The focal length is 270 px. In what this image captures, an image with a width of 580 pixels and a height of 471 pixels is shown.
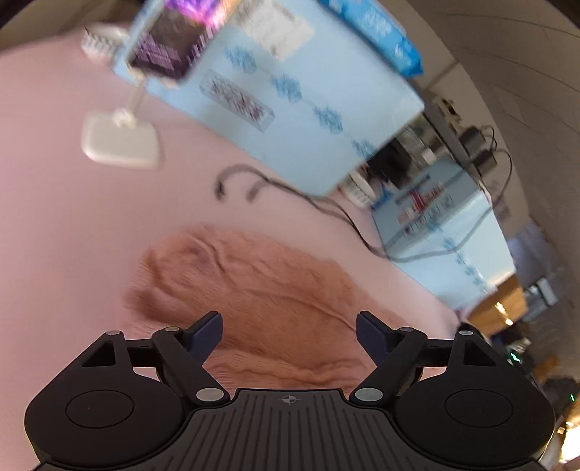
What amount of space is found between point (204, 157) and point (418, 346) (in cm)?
35.9

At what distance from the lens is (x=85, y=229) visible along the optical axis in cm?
18.1

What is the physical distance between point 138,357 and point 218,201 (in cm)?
26.2

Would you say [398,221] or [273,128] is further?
[398,221]

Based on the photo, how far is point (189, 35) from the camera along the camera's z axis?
19.3 cm

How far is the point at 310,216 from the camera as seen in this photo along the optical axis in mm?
464

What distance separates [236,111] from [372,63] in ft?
0.754

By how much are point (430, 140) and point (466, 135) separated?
12.138ft

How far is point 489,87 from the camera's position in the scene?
2599mm

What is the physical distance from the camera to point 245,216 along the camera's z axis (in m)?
0.343

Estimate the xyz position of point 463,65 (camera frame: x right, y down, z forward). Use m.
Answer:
(2.631, -2.820, 2.755)

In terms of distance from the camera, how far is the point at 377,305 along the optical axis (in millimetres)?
448

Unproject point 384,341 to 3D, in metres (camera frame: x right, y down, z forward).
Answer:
(0.040, 0.038, 0.106)

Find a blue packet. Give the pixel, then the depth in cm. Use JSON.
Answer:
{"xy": [384, 32], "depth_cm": 26.5}

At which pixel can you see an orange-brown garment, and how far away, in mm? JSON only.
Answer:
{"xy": [261, 290], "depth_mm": 288}

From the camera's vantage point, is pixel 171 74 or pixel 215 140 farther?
pixel 215 140

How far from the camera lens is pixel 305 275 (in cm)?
34.8

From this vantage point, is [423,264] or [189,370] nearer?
[189,370]

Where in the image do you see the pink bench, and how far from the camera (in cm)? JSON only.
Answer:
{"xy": [73, 217], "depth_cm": 17.6}

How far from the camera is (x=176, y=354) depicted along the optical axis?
7.7 cm
